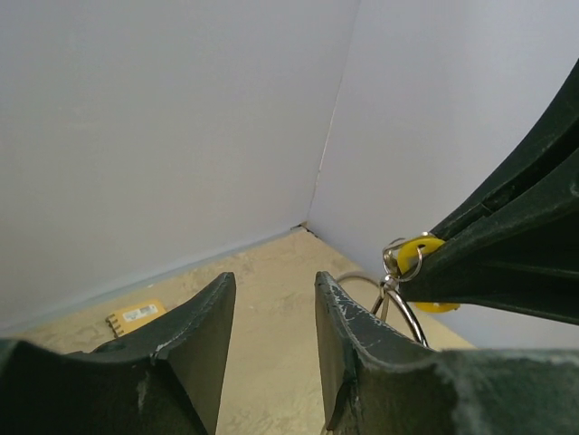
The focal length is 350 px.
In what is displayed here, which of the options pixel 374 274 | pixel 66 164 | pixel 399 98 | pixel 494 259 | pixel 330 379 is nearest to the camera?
pixel 330 379

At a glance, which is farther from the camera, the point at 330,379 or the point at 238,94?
the point at 238,94

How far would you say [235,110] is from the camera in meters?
0.630

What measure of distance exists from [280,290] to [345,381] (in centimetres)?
62.4

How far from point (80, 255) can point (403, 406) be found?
620 millimetres

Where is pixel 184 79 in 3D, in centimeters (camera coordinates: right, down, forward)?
(-16.9, -21.7, 53.8)

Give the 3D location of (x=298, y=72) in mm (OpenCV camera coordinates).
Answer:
(8, -291, 689)

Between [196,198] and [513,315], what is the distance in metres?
0.623

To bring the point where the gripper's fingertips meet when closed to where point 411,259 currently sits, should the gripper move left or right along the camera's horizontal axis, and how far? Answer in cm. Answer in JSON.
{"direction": "right", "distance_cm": 5.6}

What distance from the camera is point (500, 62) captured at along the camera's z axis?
564 millimetres

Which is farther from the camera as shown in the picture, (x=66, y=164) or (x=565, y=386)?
(x=66, y=164)

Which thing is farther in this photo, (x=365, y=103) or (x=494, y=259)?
(x=365, y=103)

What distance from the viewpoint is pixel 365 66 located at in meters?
0.739

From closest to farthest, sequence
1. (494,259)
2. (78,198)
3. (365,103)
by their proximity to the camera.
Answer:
(494,259)
(78,198)
(365,103)

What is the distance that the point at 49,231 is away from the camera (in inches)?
19.88

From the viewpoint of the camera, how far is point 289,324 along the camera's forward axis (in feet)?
2.025

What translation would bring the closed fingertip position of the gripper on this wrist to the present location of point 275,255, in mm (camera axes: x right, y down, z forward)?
(-33, 52, 638)

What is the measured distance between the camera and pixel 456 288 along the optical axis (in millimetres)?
141

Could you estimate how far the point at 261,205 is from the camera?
80.3 centimetres

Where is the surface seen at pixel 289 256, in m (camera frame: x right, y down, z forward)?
(-0.009, 0.079, 0.794)

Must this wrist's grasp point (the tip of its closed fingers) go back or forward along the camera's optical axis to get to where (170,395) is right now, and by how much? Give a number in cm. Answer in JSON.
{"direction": "back", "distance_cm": 8.1}

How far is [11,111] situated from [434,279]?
500mm

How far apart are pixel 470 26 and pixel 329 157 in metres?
0.388

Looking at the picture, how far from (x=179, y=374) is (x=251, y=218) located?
0.734 m

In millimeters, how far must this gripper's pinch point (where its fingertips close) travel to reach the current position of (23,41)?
443

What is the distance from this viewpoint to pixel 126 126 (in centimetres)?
51.1

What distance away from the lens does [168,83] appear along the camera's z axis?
0.526 m
